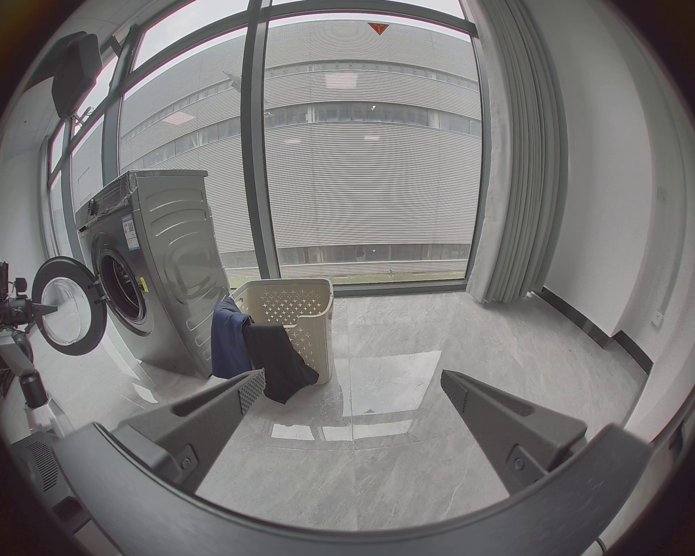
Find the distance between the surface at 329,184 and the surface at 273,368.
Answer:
99.4cm
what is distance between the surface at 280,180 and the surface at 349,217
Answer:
Looks like 48.2cm.
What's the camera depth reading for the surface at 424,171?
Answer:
The depth is 102.8cm.
